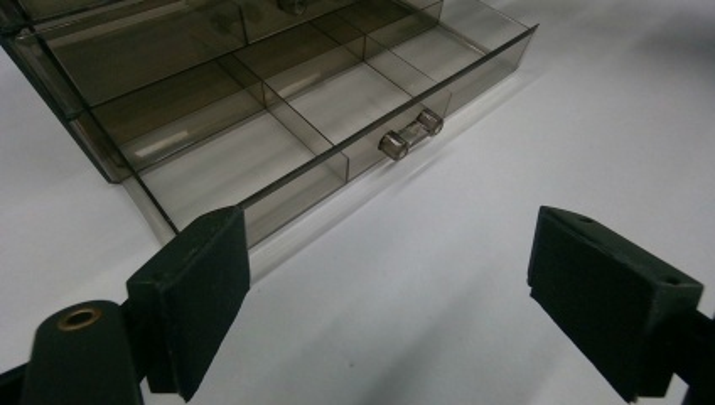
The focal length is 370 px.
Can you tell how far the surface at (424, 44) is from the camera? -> Maybe 24.8 cm.
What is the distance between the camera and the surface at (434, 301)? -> Maybe 14.5 cm.
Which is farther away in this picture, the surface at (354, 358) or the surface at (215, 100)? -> The surface at (215, 100) is further away.
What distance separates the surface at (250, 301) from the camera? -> 14.2 cm from the camera.
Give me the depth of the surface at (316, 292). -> The depth is 14.5 cm.
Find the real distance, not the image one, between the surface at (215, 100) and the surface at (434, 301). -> Looks like 14.3 cm.
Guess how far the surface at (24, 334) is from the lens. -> I'd estimate 13.0 cm.
